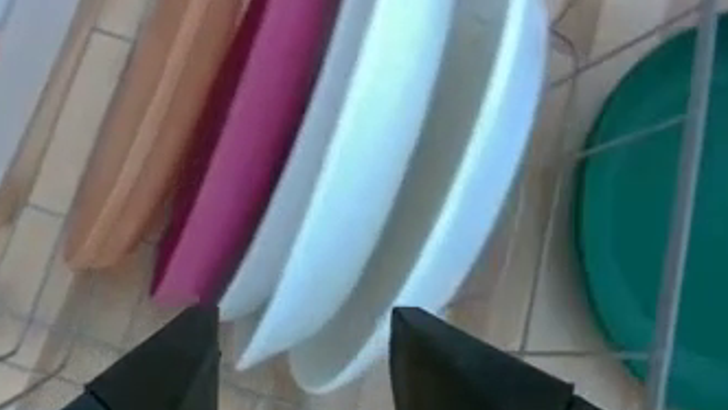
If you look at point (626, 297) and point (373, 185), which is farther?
point (626, 297)

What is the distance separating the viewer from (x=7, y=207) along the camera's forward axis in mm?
389

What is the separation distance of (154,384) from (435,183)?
0.175 m

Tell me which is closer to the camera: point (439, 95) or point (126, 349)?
point (439, 95)

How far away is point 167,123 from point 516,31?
0.131m

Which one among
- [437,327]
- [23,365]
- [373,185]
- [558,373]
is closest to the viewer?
[437,327]

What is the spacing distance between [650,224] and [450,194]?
11.73 inches

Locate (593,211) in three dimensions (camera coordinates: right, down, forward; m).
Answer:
(0.141, 0.004, 0.476)

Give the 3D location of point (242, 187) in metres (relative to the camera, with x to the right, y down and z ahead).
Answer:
(-0.046, -0.007, 0.261)

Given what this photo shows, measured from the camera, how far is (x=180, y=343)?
0.086m

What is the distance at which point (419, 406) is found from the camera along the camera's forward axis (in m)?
0.093

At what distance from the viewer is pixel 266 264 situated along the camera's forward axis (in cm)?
25.7

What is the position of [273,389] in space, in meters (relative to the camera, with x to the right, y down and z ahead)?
(-0.053, 0.106, 0.405)

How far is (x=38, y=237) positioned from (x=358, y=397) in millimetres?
209

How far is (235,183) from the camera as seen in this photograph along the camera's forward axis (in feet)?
0.851

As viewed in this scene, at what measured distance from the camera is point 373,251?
255 millimetres

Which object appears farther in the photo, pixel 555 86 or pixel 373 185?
pixel 555 86

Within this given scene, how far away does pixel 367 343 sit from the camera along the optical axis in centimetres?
25.7

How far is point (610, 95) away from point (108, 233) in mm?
336

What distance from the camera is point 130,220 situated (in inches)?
11.02

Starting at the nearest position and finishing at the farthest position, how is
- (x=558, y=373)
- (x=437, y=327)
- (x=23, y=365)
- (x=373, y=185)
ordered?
1. (x=437, y=327)
2. (x=373, y=185)
3. (x=23, y=365)
4. (x=558, y=373)

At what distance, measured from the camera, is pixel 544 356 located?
453 millimetres

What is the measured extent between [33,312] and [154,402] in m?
0.355
